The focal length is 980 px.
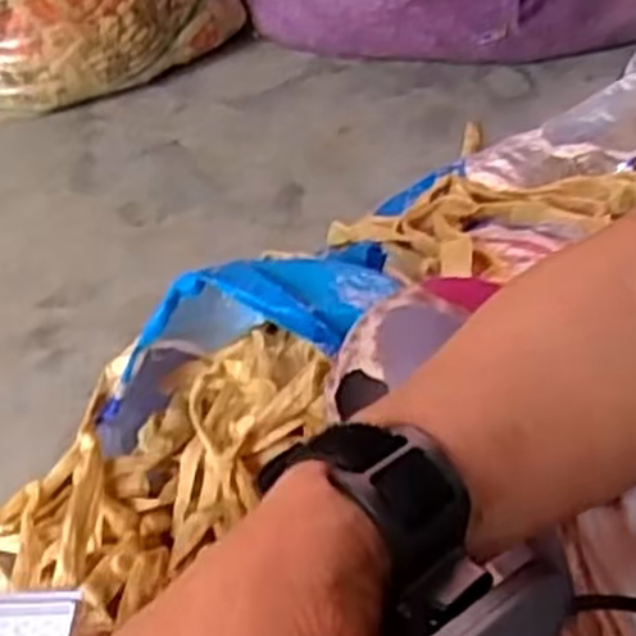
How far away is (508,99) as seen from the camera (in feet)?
4.237

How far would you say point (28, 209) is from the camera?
1.163 metres

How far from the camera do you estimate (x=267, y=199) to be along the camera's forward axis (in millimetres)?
1158

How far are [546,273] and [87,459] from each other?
508mm

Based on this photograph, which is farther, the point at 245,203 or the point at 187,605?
the point at 245,203

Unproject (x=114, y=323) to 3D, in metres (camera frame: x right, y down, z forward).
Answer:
(-0.205, 0.005, 1.000)

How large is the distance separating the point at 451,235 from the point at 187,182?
0.494m

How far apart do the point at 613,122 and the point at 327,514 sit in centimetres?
92.3

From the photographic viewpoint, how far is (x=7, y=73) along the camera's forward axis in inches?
48.25

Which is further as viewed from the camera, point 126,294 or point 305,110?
point 305,110

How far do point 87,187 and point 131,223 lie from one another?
0.361 feet

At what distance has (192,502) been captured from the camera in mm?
795

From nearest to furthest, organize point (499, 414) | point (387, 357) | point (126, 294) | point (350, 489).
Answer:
point (350, 489) → point (499, 414) → point (387, 357) → point (126, 294)

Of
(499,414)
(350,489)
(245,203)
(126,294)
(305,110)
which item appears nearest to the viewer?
(350,489)

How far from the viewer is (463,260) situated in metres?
0.759

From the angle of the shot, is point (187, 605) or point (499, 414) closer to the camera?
point (187, 605)

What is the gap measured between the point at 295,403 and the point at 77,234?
48.9 centimetres

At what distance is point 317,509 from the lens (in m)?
0.277

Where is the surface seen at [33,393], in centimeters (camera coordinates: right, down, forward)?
(-27.5, 7.1, 97.0)

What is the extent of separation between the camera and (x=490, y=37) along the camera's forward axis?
1317 mm

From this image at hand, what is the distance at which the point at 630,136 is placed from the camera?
1077 millimetres

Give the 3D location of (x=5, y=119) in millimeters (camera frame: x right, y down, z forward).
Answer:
(-411, -262, 1286)

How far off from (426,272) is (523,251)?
102 mm
